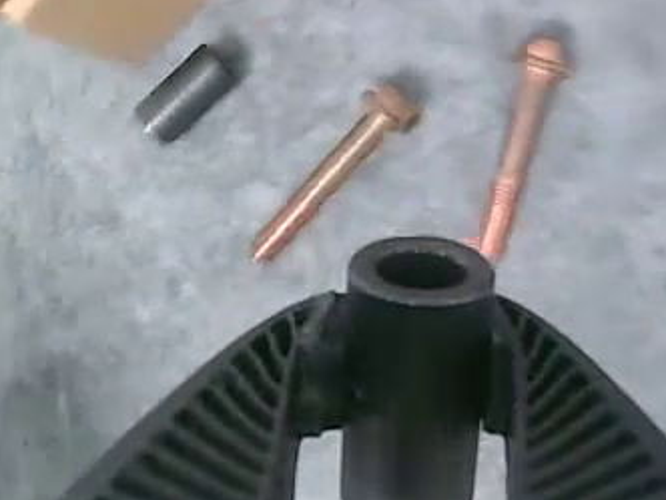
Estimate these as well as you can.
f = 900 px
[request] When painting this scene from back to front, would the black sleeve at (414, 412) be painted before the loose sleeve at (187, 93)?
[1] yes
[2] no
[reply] [2] no
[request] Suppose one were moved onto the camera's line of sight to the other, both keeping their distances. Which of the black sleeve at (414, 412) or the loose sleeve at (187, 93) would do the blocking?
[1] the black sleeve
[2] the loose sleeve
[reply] [1] the black sleeve
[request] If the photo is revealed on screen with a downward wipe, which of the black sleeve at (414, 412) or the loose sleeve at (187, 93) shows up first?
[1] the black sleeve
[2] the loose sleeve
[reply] [2] the loose sleeve
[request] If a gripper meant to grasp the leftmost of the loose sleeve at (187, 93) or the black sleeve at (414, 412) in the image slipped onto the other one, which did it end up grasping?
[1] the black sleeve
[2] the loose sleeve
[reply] [1] the black sleeve
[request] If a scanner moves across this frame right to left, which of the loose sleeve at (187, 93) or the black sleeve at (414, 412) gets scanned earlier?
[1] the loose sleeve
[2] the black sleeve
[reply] [2] the black sleeve
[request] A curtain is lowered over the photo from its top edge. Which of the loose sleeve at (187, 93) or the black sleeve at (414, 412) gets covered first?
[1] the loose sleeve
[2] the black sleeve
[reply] [1] the loose sleeve
